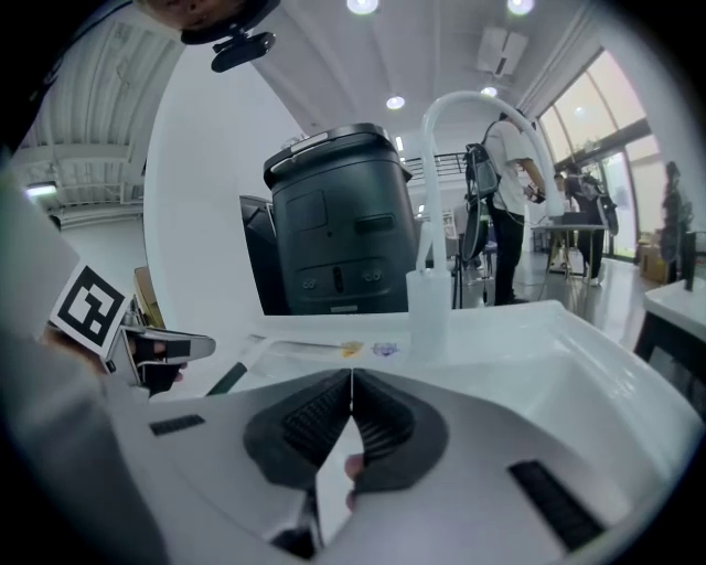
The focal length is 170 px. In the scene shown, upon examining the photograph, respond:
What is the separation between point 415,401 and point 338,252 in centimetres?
49.8

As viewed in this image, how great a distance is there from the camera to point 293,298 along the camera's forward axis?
2.055 feet

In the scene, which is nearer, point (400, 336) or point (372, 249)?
point (400, 336)

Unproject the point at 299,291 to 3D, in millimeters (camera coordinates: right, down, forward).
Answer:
(-206, 31, 609)

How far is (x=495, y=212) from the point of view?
0.850 m

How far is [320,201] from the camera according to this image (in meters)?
0.508

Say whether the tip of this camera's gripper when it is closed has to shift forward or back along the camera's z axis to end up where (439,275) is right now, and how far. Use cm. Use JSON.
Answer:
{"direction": "forward", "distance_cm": 7.1}

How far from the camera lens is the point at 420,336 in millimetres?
201

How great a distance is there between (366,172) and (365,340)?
1.597ft

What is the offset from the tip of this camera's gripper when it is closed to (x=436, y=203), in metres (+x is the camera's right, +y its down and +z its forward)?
(0.097, -0.141, 0.056)

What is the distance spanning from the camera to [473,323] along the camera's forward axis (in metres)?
0.222

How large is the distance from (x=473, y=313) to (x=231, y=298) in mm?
544

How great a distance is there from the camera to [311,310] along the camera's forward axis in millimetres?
607

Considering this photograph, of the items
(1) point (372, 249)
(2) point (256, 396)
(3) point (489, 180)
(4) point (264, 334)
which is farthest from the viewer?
(3) point (489, 180)

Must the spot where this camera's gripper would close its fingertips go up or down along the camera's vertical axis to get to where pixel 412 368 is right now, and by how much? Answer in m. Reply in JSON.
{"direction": "down", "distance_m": 0.057}

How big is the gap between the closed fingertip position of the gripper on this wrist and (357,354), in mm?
149

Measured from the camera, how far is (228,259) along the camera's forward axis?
1.261ft

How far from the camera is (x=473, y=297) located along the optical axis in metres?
1.684

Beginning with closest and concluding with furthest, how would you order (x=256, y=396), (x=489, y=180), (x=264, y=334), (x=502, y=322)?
(x=256, y=396), (x=502, y=322), (x=264, y=334), (x=489, y=180)

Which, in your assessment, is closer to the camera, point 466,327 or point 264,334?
point 466,327

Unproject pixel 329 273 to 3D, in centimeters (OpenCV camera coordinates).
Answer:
(-8.4, -3.5, 55.4)

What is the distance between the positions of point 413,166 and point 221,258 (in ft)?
19.539

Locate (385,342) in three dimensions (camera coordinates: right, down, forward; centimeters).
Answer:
(5.0, 9.5, 25.5)

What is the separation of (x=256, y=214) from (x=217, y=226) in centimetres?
47.8

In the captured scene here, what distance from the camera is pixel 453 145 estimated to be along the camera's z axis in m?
3.844

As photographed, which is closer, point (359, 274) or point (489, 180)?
point (359, 274)

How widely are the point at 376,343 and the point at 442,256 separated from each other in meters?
0.165
